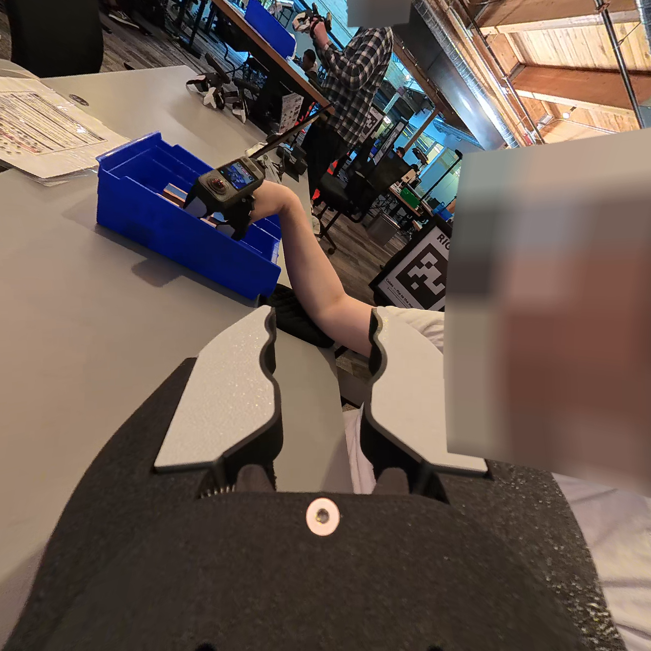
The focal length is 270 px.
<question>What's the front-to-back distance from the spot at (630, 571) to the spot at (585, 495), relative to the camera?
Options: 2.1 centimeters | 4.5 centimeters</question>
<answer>4.5 centimeters</answer>
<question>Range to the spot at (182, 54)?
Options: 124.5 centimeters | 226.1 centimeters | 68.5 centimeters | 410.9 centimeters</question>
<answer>410.9 centimeters</answer>
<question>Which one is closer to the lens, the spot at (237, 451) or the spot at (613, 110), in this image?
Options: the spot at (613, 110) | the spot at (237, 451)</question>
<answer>the spot at (237, 451)</answer>
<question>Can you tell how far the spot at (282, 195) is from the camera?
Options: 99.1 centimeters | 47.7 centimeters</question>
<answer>47.7 centimeters</answer>
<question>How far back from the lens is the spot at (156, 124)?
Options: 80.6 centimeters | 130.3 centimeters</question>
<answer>80.6 centimeters</answer>
